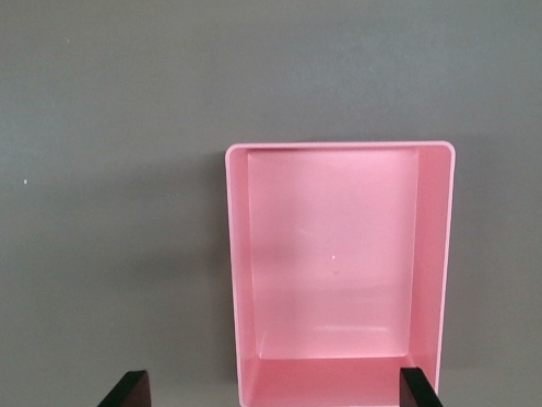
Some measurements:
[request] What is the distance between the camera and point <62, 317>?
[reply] About 61.0cm
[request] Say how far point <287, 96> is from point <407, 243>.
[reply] About 24.6cm
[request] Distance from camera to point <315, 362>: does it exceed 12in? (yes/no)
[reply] Yes
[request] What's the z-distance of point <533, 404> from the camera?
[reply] About 59.0cm
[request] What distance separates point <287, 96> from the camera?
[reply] About 52.8cm
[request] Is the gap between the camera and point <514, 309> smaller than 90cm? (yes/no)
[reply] Yes
